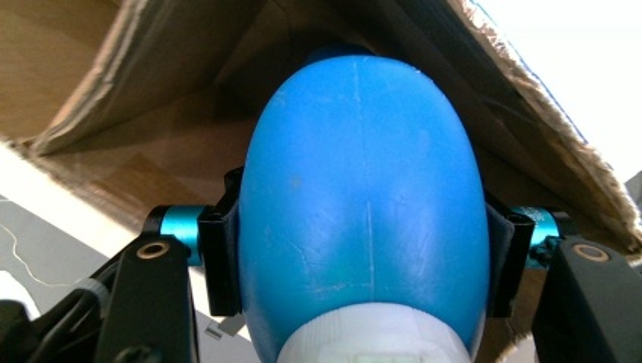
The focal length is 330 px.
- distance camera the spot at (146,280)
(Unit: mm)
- approximately 62 mm
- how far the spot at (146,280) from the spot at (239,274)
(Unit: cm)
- approximately 2.3 cm
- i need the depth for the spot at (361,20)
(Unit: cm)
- approximately 18.8 cm
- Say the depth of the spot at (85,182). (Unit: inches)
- approximately 3.4 in
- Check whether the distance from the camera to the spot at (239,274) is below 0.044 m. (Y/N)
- N
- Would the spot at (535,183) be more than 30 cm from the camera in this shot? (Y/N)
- N
